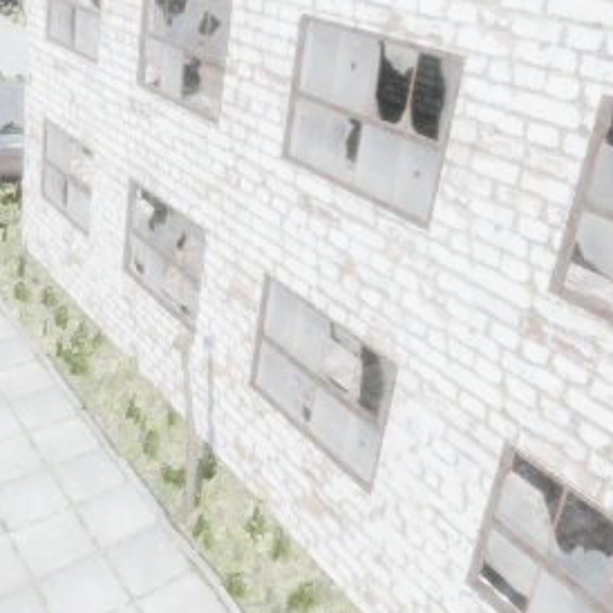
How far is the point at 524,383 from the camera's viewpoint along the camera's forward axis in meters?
8.08

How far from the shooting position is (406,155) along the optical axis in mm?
15456

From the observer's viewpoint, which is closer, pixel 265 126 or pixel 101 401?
pixel 265 126

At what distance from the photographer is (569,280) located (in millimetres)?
10686

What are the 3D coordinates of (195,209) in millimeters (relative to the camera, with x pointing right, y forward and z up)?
(-1937, 12390, 1760)

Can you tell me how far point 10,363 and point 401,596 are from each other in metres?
8.86

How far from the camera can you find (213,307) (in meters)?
12.6

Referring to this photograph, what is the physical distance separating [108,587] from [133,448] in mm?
2816

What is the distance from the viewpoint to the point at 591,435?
7.62m

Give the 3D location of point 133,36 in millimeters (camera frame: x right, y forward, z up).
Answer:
(-3298, 12855, 5137)

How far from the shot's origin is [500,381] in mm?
8320

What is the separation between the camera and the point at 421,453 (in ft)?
31.3

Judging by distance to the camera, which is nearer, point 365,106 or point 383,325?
point 383,325

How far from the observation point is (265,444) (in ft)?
40.1

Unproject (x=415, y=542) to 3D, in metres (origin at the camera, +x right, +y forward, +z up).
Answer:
(1.40, 10.00, -2.93)

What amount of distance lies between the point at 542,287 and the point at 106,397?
909cm

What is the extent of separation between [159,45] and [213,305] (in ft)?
32.0

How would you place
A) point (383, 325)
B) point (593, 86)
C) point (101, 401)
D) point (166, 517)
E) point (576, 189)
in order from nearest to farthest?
point (593, 86) → point (576, 189) → point (383, 325) → point (166, 517) → point (101, 401)

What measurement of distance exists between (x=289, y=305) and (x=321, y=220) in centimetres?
791

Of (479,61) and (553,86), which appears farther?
(479,61)

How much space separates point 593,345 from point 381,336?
294cm

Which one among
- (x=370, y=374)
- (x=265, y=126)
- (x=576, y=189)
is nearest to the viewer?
(x=576, y=189)

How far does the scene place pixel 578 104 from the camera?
6.76 meters
